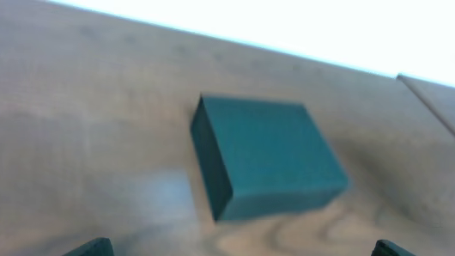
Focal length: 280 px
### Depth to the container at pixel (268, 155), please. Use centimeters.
40

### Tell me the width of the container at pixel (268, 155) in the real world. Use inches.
8

